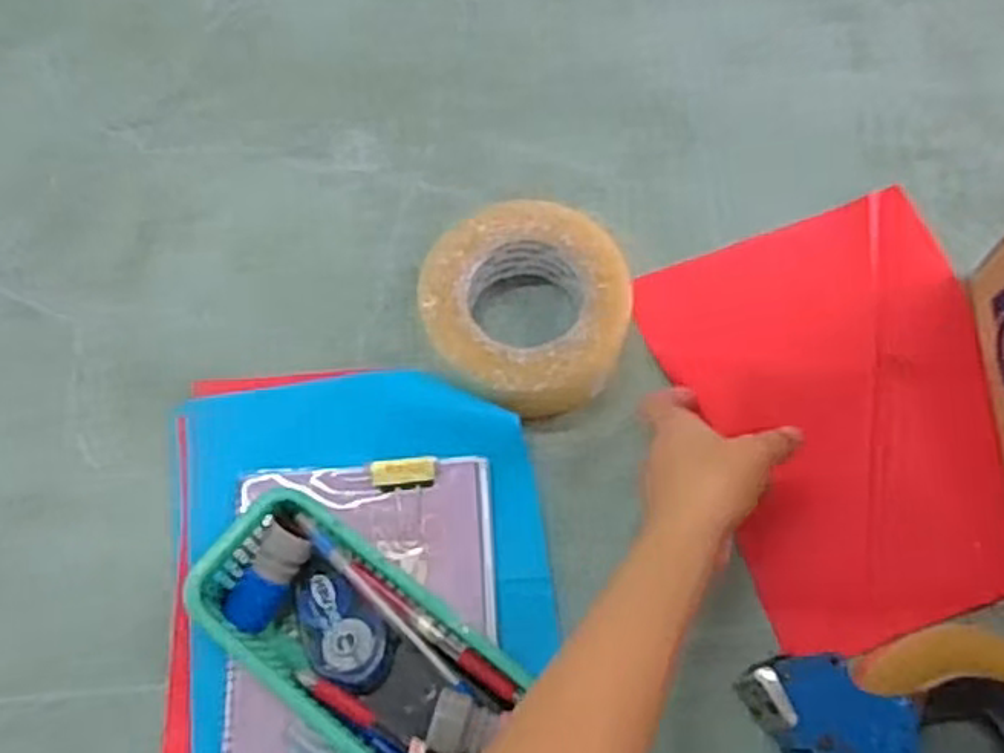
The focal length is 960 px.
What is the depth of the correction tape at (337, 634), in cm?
52.7
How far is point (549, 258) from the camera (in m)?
0.581
